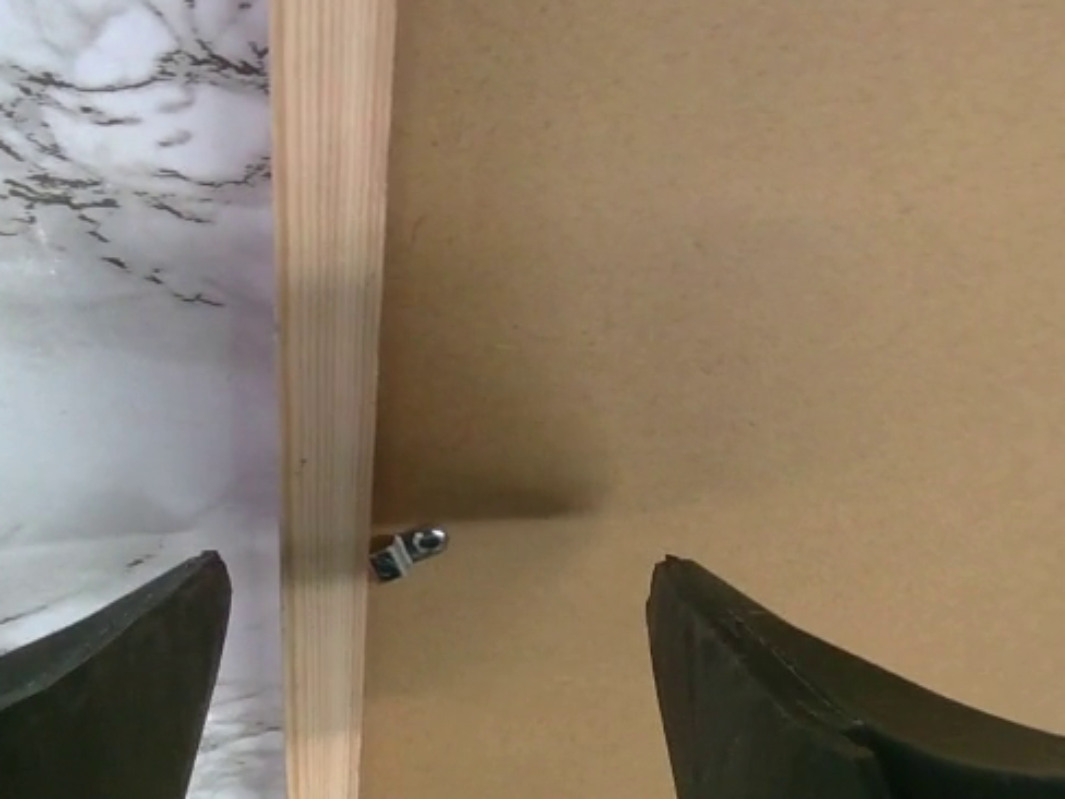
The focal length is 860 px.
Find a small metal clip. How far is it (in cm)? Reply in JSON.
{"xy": [398, 551], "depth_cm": 17.0}
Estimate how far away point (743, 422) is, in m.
0.17
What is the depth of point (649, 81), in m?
0.13
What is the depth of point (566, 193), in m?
0.14
